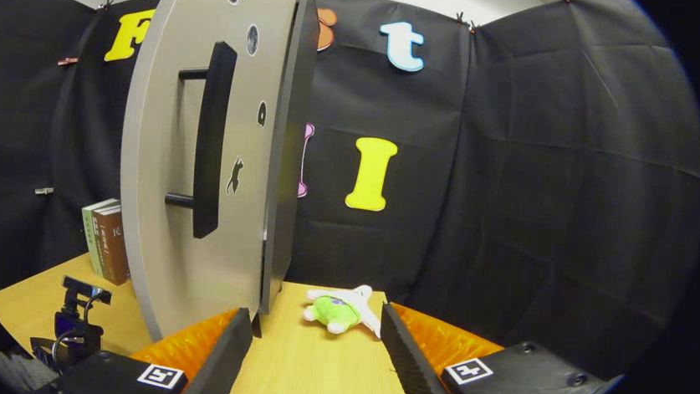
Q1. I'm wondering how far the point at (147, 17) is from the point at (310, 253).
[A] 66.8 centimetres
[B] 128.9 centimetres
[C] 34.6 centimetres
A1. B

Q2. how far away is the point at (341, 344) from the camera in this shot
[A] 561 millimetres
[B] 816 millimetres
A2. A

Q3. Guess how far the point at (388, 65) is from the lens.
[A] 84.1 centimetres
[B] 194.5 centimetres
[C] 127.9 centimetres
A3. A

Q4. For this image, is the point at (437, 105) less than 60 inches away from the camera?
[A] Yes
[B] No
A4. A

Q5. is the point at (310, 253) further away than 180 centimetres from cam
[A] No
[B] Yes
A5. A

